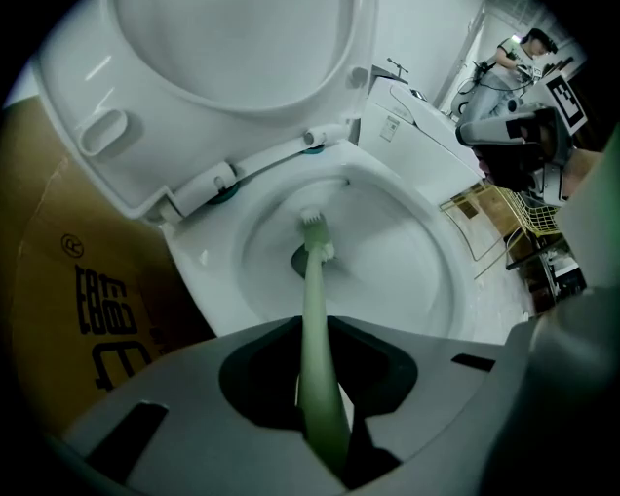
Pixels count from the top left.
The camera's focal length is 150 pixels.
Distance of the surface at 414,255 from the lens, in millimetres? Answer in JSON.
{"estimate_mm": 245}
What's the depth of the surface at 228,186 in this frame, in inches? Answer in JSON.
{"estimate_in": 6}
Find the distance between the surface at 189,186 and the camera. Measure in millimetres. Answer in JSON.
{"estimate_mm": 117}
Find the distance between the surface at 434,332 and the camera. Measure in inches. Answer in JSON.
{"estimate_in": 7}
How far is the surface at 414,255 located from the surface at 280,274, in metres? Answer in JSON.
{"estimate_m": 0.26}
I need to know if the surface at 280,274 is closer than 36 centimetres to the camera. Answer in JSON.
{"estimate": true}
